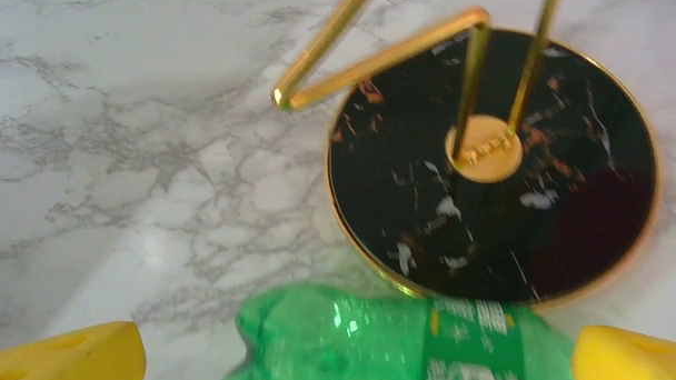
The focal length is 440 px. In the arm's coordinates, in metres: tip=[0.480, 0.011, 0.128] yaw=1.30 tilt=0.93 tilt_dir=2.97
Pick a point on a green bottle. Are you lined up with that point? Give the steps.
Green bottle: at (400, 375)
Spot straight below the gripper: (381, 369)
Gap right in the picture: about 0.006 m
Gap up in the picture: about -0.003 m
Picture right, in the arm's axes = (cos(yaw), sin(yaw)) = (cos(1.30), sin(1.30)) = (0.267, 0.964)
Picture up, in the arm's axes = (-sin(yaw), cos(yaw)) = (-0.964, 0.267)
Move = gap right * picture right + gap up * picture up = 0.006 * (0.267, 0.964) + (-0.003) * (-0.964, 0.267) = (0.004, 0.005) m
Target = tip + move = (0.480, 0.011) + (0.004, 0.005) = (0.484, 0.016) m
Length of the move = sqrt(0.004^2 + 0.005^2) = 0.006 m
Lined up (within 0.02 m)? 0.006 < 0.02, so yes
